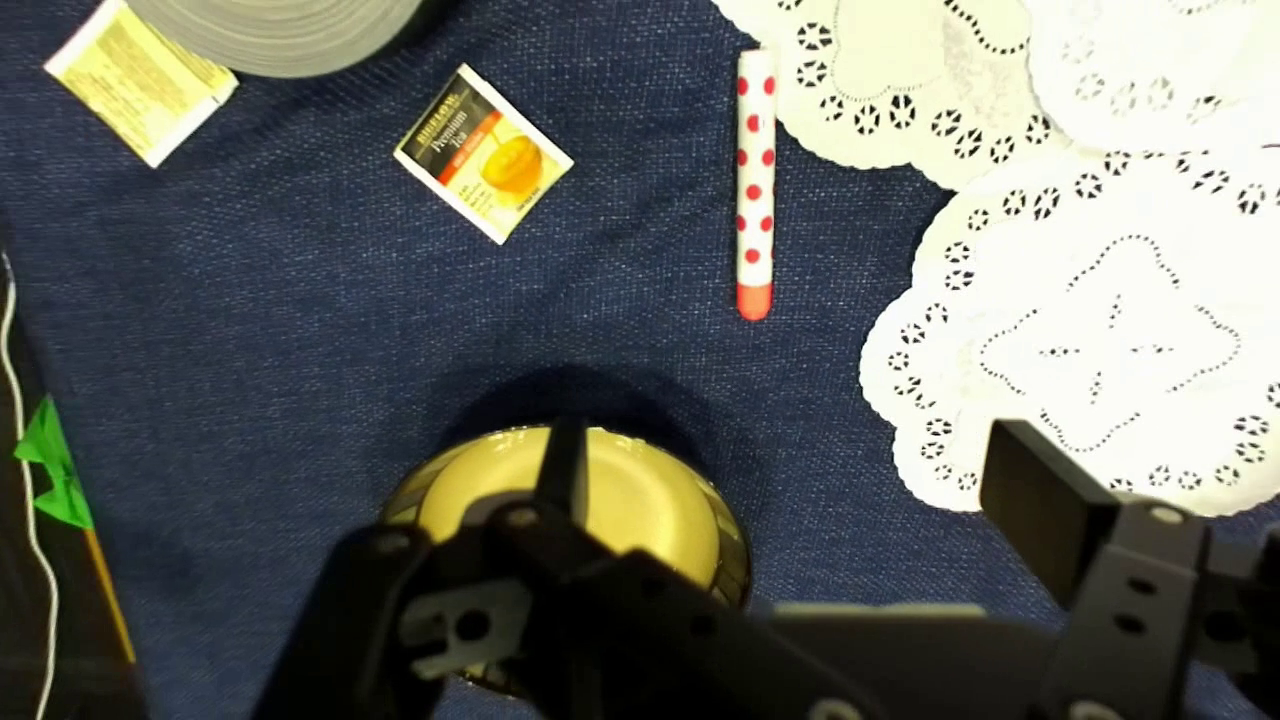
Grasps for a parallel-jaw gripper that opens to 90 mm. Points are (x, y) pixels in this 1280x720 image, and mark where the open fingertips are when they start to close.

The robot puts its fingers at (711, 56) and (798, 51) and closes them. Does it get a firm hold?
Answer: No

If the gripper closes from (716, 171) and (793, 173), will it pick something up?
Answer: Yes

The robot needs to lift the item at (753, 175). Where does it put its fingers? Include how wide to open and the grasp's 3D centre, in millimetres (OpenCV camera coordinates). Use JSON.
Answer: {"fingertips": [[713, 195], [793, 191]], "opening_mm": 37, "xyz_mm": [50, -79, 344]}

